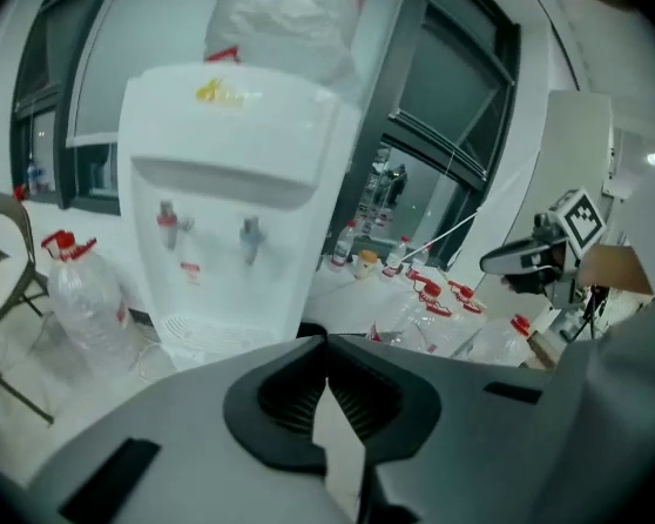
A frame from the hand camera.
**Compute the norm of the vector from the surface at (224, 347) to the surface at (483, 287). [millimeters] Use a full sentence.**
The actual distance between the surface at (224, 347) and the surface at (483, 287) is close to 1423 mm.

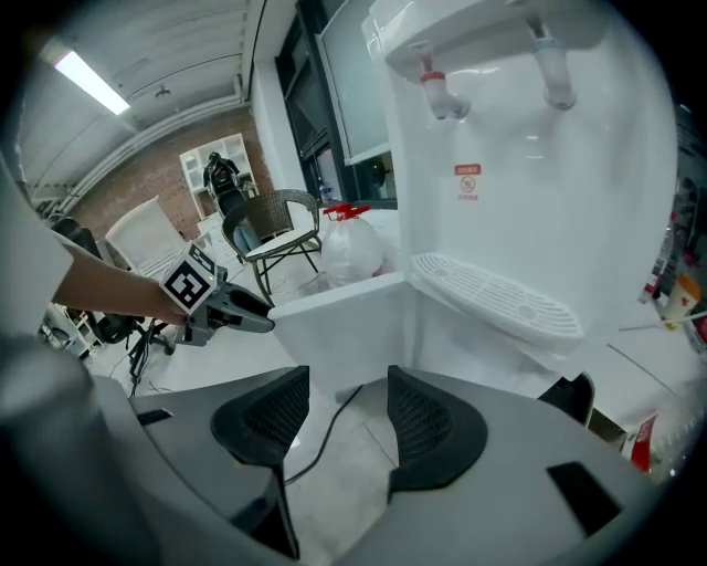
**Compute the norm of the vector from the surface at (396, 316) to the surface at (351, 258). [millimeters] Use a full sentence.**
The actual distance between the surface at (396, 316) and the surface at (351, 258) is close to 320 mm.

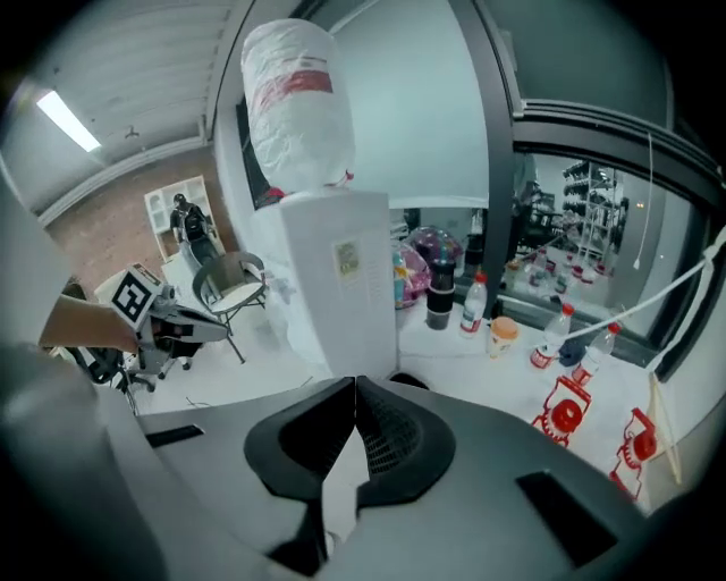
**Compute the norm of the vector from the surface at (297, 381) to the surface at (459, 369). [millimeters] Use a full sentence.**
The actual distance between the surface at (297, 381) and the surface at (459, 369) is close to 834 mm.

